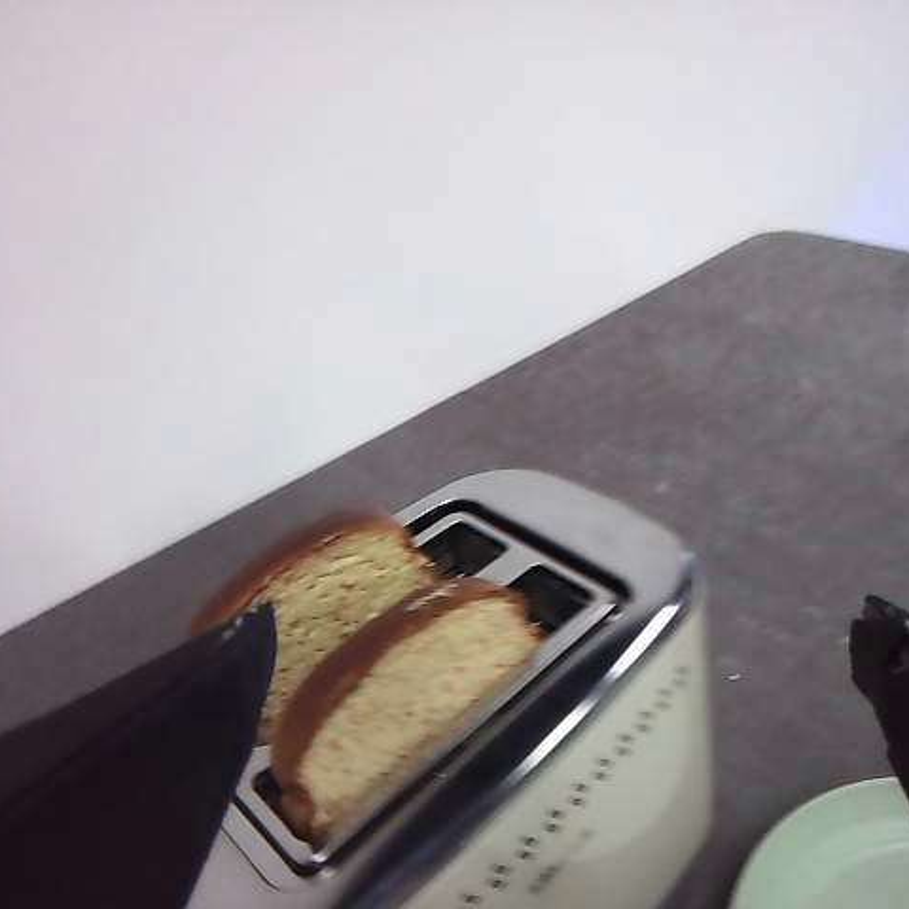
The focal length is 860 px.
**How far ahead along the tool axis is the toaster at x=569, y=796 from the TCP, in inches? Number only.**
5.5

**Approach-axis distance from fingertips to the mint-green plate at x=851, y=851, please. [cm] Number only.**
22.1

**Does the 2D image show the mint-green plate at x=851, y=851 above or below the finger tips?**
below

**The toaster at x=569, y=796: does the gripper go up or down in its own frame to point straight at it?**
down

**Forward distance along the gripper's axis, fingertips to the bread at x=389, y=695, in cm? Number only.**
13.0

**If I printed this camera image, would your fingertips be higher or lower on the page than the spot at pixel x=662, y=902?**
higher

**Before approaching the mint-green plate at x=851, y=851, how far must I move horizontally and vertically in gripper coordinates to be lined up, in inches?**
right: 5.6 and down: 10.4

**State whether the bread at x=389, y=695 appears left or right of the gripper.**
left

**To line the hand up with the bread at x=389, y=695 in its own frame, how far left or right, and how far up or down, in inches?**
left: 2.4 and down: 4.2

